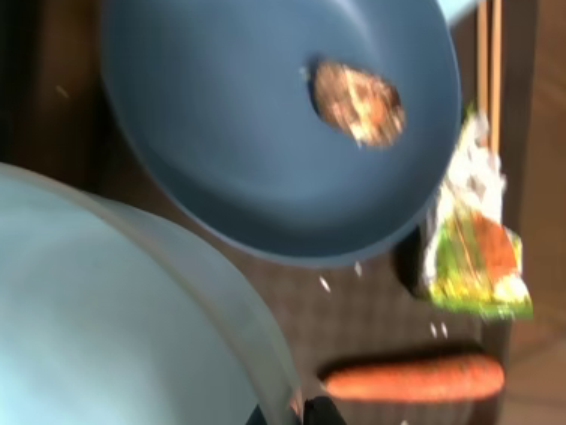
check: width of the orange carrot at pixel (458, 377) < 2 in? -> Yes
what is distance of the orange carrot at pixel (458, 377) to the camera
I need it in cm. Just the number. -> 31.2
